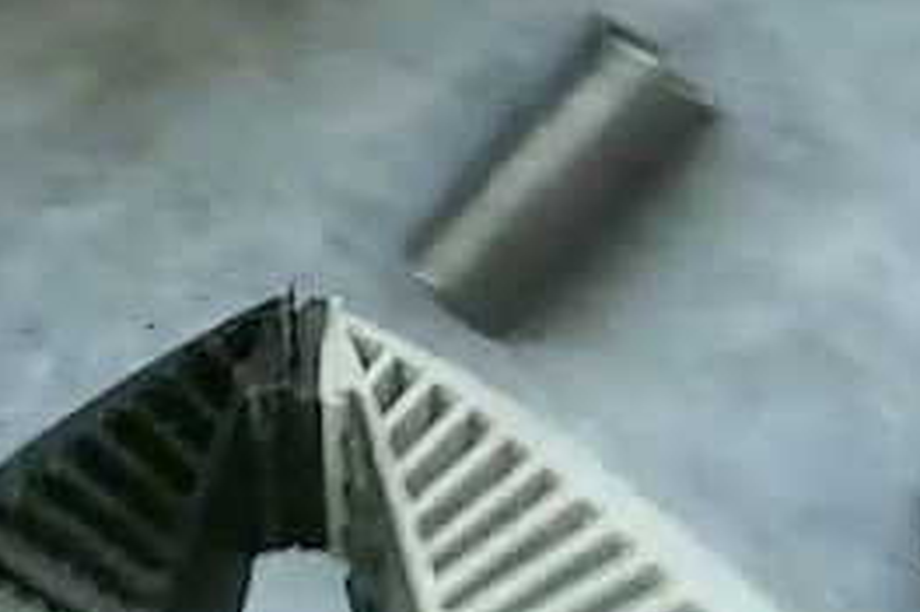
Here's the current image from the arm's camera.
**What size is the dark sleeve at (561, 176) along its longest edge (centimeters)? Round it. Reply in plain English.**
Measured end to end, the dark sleeve at (561, 176) is approximately 3 centimeters.

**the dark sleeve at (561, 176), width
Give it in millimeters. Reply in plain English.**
The real-world width of the dark sleeve at (561, 176) is close to 16 millimeters.

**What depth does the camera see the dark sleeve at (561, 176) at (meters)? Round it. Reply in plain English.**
Along the camera's viewing axis, the dark sleeve at (561, 176) is 0.16 meters out.

